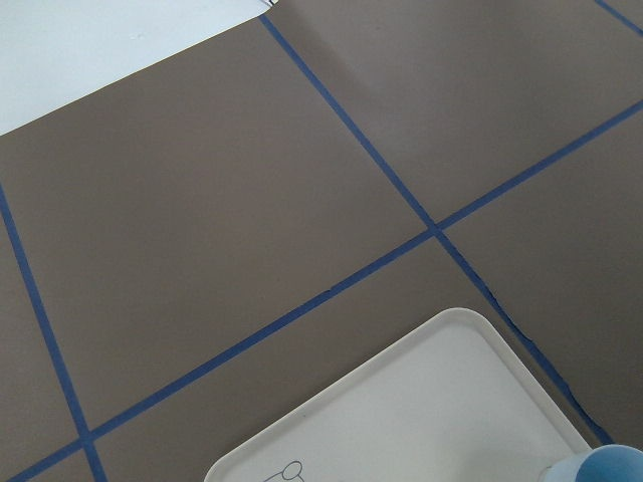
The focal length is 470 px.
which of the surface at <428, 20> and the surface at <423, 465> does the camera see from farther away
the surface at <428, 20>

Depth of the surface at <189, 253> from the viewer?
about 20 inches

What's the range from the camera to the surface at <618, 79>?
about 23 inches

how far is the surface at <618, 79> from the surface at <541, 253> in real life
about 11 inches

How far back from the lens is the surface at <209, 176>?
about 21 inches

Determine the distance from the surface at <423, 465> to the surface at <163, 451>.
about 9 inches

How distant is the surface at <428, 20> from the surface at <209, 176>?
about 14 inches

